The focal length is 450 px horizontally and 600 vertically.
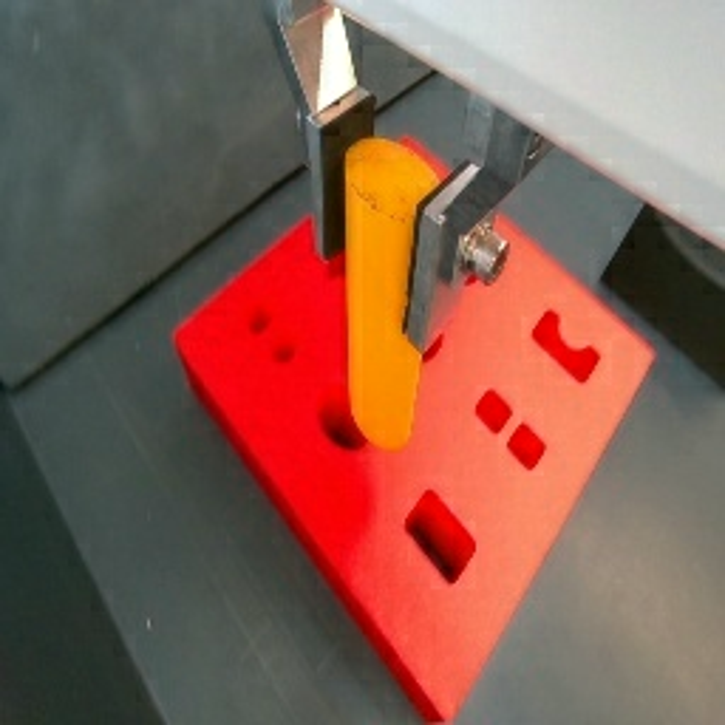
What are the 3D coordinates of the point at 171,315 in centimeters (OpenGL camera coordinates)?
(-14.5, 3.0, -35.2)

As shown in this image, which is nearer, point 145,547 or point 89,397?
point 145,547

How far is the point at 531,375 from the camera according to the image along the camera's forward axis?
286 mm

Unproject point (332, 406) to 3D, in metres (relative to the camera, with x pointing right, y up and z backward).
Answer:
(-0.014, -0.020, -0.286)

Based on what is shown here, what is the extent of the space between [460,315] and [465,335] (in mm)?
13

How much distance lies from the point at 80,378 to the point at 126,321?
0.151ft

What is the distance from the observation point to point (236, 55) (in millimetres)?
369

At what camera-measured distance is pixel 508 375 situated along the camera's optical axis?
0.935 feet

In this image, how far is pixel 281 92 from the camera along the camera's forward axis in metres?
0.398

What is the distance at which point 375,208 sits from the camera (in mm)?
125

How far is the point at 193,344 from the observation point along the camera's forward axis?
0.283 meters

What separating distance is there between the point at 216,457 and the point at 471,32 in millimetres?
275

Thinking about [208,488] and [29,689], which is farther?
[208,488]

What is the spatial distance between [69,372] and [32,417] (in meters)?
0.033

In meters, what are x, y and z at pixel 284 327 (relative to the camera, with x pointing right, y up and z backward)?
(-0.046, 0.019, -0.292)

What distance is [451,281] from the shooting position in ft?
0.393

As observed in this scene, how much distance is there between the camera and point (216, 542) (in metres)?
0.283

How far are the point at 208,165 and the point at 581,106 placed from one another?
359mm

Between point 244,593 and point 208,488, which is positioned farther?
point 208,488

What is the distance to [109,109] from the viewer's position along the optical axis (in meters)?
0.322

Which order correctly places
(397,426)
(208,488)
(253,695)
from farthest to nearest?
(208,488)
(253,695)
(397,426)

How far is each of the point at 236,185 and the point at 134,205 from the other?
0.281ft

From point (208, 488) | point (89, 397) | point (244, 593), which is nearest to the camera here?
point (244, 593)
